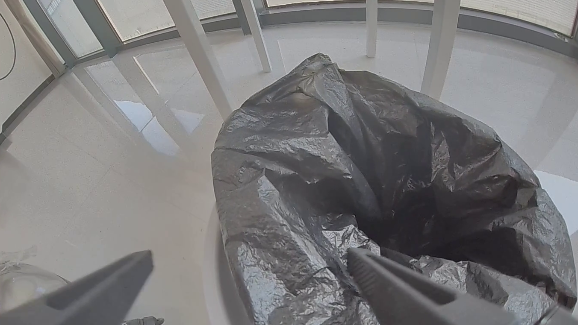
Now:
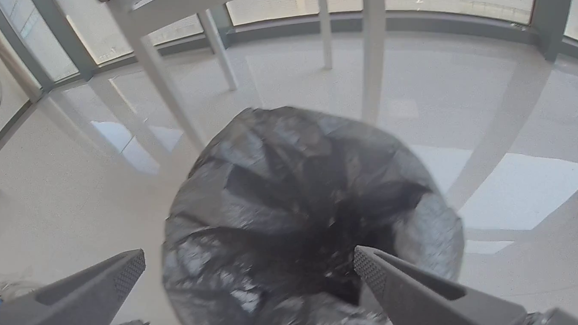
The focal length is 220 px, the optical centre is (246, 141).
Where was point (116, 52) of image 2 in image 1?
[140, 32]
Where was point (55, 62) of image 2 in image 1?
[79, 39]
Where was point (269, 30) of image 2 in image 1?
[305, 14]
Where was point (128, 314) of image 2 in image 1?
[138, 311]
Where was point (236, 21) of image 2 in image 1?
[270, 3]
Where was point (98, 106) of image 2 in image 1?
[121, 84]
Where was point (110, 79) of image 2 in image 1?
[134, 57]
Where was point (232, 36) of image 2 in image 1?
[265, 17]
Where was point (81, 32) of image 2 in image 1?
[106, 9]
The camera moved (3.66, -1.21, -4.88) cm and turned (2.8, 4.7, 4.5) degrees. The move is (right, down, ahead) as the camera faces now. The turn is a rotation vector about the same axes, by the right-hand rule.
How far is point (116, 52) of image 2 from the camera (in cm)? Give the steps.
Same point in image 1: (140, 32)
Lens distortion: too large to triangulate
Depth: about 147.1 cm
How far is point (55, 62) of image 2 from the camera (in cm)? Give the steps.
Same point in image 1: (79, 39)
Lens distortion: too large to triangulate
Depth: about 185.2 cm
